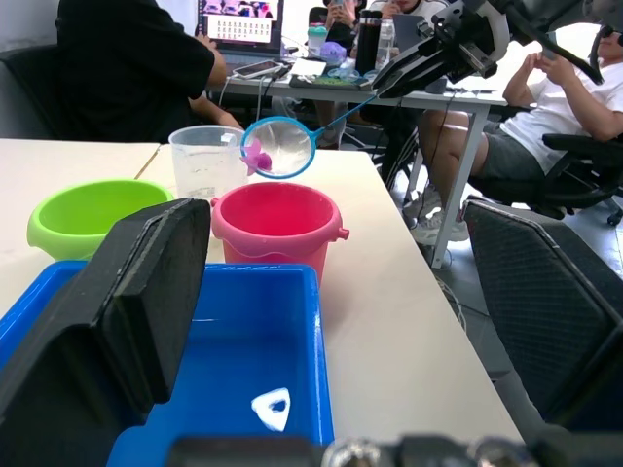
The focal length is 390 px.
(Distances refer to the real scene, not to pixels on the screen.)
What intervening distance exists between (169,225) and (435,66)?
14.41 inches

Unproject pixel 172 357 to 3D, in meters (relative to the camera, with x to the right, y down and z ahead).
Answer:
(-0.026, 0.024, 0.071)

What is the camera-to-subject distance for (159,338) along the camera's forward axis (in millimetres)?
64

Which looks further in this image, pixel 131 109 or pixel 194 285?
pixel 131 109

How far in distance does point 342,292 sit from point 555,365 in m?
0.314

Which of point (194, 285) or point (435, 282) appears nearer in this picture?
point (194, 285)

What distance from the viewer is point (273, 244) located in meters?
0.292

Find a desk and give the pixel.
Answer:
[410,93]

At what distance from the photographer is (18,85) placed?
90.5 centimetres

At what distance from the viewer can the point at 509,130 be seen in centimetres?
141.8

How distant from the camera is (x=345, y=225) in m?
0.482

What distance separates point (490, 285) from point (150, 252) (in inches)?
2.86

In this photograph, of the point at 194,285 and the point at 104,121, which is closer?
the point at 194,285

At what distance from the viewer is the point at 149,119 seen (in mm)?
988

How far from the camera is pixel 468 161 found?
4.198ft

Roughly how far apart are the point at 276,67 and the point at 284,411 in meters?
1.230

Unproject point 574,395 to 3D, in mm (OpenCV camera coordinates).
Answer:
(45, 28, 63)

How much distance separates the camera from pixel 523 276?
0.241ft
